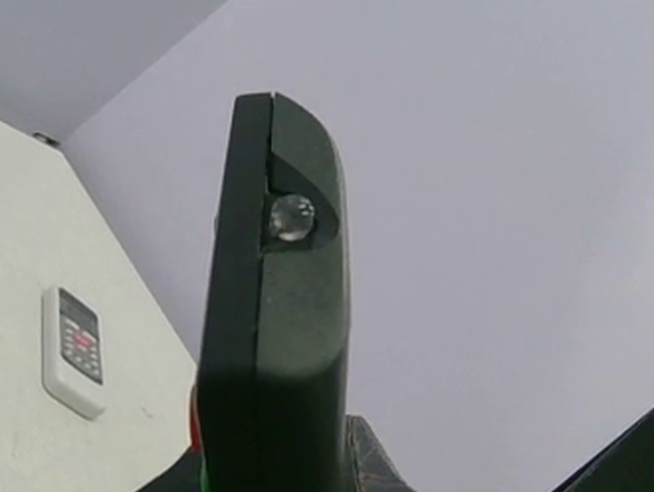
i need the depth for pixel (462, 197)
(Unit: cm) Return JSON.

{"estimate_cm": 86.6}

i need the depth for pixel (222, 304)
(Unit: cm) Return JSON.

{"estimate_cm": 7.9}

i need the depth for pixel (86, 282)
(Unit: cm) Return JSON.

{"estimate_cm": 76.6}

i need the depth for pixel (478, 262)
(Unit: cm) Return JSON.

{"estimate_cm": 84.7}

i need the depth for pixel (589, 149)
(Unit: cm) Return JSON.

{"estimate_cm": 84.0}

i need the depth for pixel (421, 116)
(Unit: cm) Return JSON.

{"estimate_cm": 89.5}

